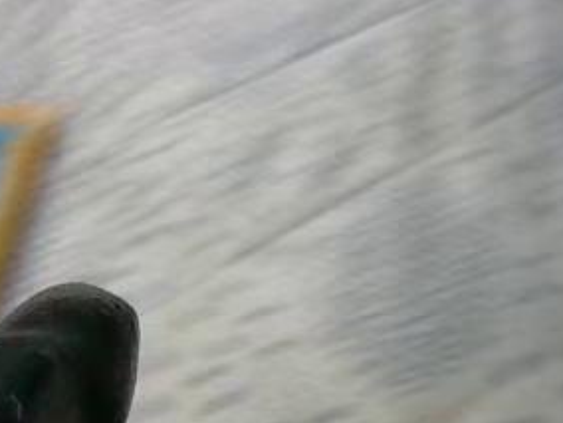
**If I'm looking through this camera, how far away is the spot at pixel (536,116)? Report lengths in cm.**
About 33.5 cm.

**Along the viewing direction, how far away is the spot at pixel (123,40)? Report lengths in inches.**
About 16.3 in.

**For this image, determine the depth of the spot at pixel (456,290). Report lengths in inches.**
About 10.3 in.

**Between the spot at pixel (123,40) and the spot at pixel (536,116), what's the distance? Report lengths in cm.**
About 20.4 cm.

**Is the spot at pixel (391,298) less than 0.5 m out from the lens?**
Yes.

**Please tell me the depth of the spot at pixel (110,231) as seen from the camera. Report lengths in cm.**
About 30.0 cm.

